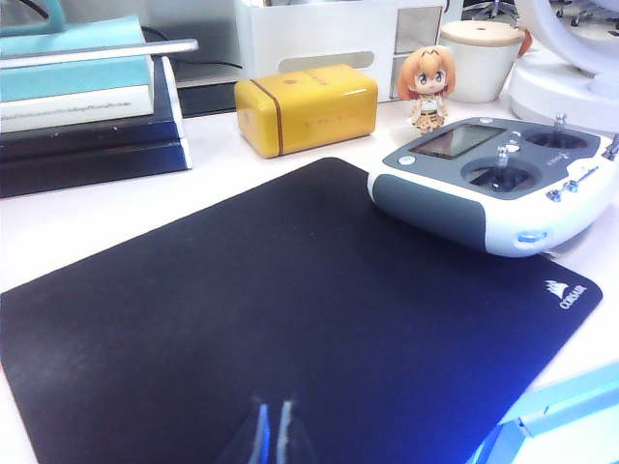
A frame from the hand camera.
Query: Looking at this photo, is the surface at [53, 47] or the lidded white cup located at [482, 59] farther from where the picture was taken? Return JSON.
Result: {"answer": "lidded white cup located at [482, 59]"}
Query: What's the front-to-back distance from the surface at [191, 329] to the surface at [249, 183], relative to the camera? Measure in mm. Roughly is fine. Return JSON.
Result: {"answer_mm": 148}
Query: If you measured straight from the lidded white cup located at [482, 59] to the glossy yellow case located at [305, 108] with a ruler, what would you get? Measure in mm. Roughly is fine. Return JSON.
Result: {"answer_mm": 247}
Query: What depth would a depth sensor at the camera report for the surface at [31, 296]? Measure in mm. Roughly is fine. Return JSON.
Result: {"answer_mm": 296}
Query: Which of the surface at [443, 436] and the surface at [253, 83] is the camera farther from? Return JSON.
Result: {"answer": "surface at [253, 83]"}
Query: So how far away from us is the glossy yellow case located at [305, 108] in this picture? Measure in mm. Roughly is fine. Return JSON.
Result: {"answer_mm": 440}
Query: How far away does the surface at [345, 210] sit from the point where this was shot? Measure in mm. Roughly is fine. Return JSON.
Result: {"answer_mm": 374}
